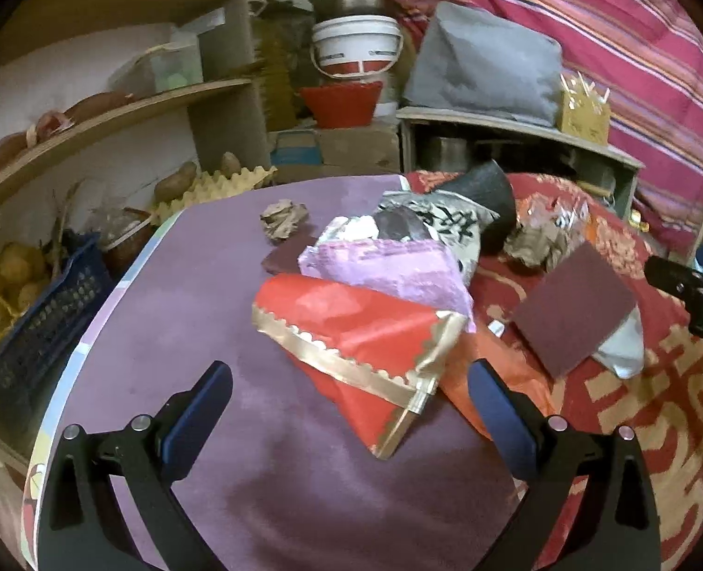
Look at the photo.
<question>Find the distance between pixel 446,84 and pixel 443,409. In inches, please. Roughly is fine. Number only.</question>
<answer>37</answer>
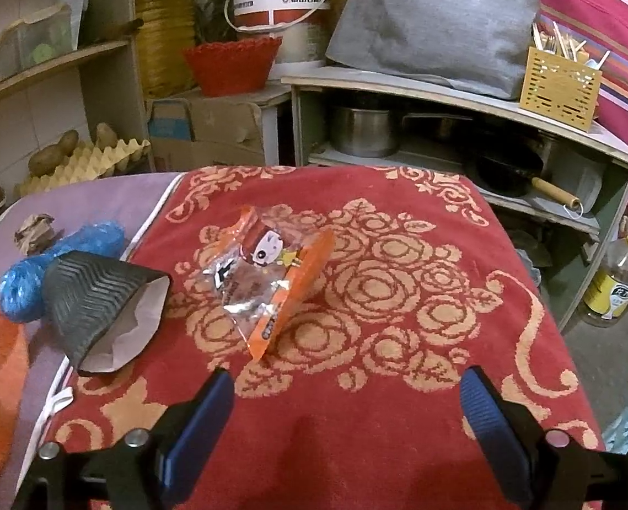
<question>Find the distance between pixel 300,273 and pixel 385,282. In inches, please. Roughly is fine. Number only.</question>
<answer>3</answer>
